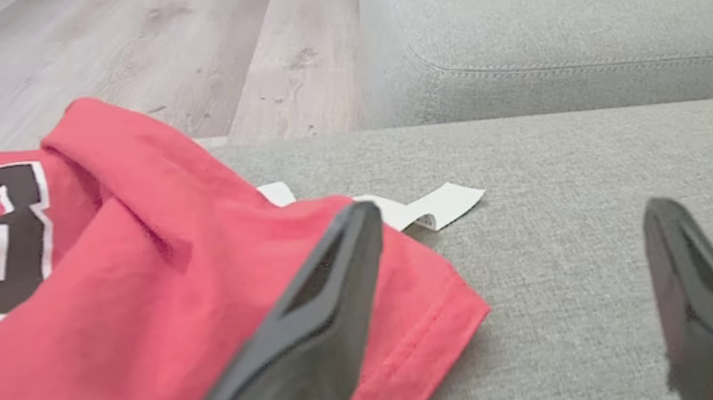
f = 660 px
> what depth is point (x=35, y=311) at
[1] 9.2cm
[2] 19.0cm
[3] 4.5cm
[2]
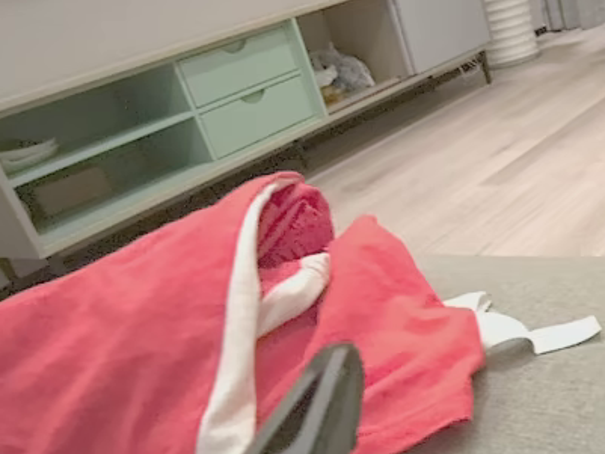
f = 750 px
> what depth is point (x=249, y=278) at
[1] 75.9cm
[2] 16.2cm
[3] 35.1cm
[3]
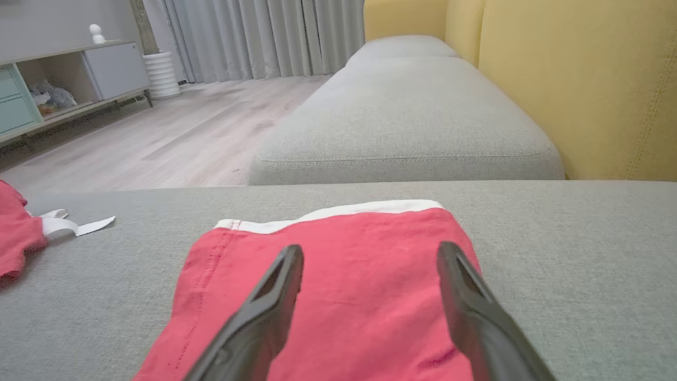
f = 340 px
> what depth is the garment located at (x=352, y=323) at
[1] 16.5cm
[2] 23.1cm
[1]
